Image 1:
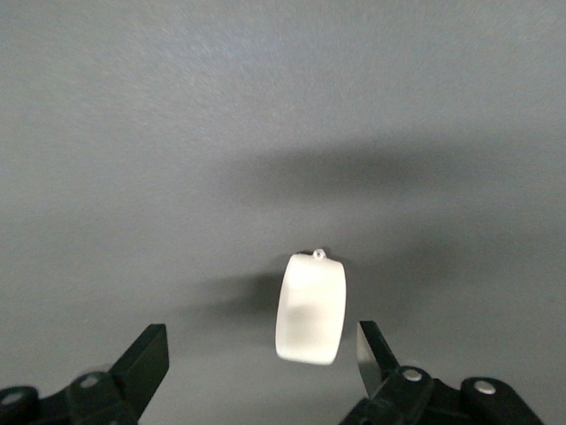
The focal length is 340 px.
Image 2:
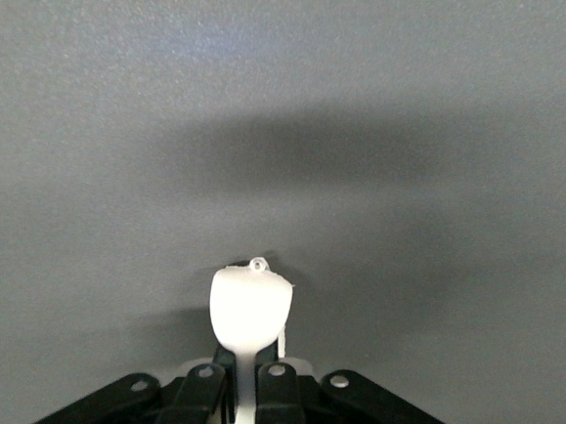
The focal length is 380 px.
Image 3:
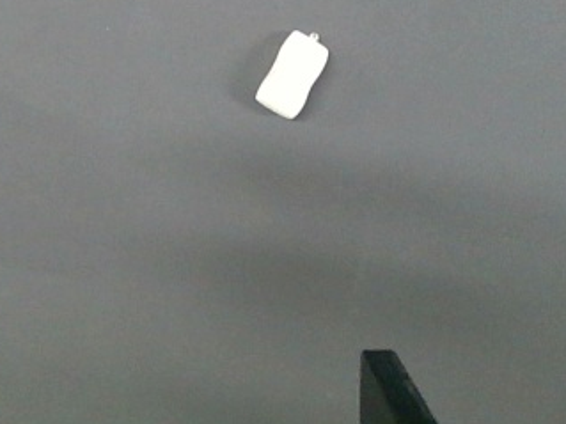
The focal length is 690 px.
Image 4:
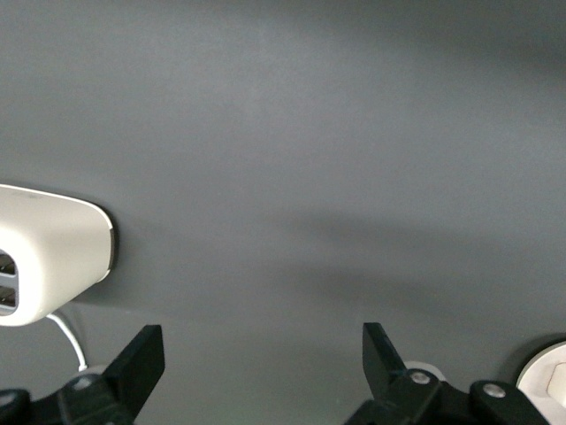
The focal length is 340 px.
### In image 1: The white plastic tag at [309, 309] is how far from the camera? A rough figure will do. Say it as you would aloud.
Nineteen centimetres

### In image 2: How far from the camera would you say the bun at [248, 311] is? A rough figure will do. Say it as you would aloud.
Fourteen centimetres

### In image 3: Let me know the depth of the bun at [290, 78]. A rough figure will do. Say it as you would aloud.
Fifty-two centimetres

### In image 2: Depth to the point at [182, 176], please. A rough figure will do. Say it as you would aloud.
Fifteen centimetres

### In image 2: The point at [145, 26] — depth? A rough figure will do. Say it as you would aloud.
Thirteen centimetres

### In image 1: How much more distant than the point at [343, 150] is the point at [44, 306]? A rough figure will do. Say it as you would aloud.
Three centimetres

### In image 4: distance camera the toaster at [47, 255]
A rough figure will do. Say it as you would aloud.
Forty centimetres

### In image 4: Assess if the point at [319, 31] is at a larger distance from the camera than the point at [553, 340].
No

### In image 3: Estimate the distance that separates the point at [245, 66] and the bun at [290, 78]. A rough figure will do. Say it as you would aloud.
Four centimetres

